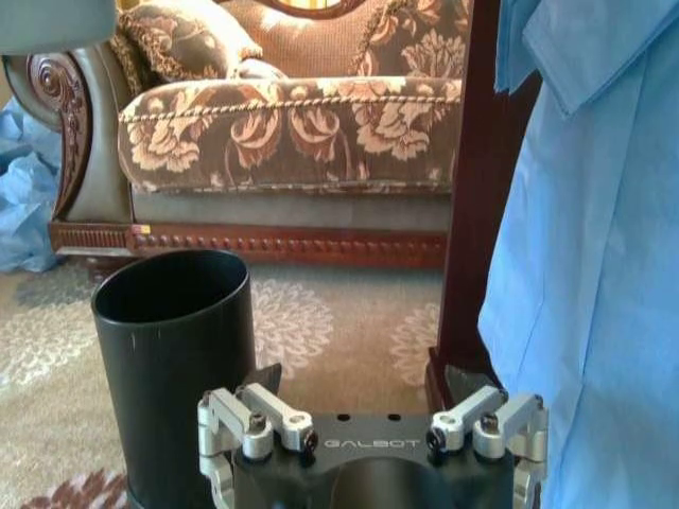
> Find the distance between the surface at 340,463 and the camera. Tell me briefly.
The camera is 124mm from the surface at 340,463.
> Find the distance between the surface at 611,57 and the camera. Tell me briefly.
The camera is 187mm from the surface at 611,57.
> Find the distance between the surface at 442,232 and the camera. Tell me briefly.
The camera is 1015mm from the surface at 442,232.
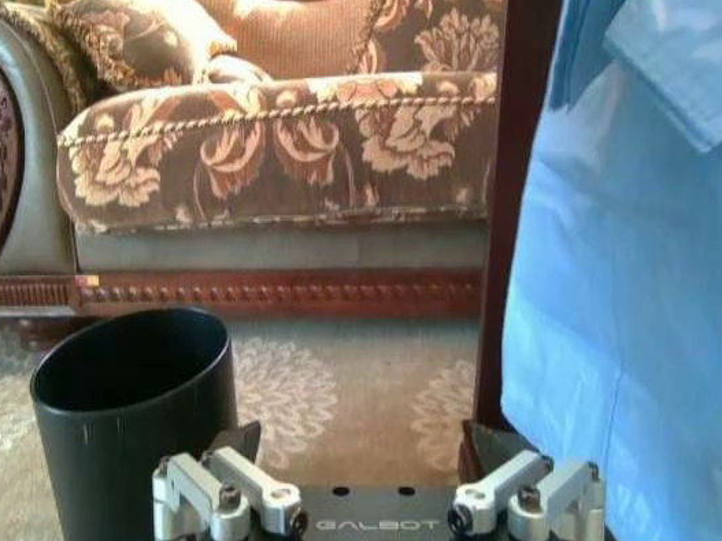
> Find the distance between the surface at 78,128 and the camera. Tell me briefly.
The camera is 902mm from the surface at 78,128.
> Find the distance between the surface at 445,362 and the camera. Tell me briefly.
The camera is 1038mm from the surface at 445,362.
> Find the distance between the surface at 67,222 and the camera. Tell me briefly.
The camera is 994mm from the surface at 67,222.
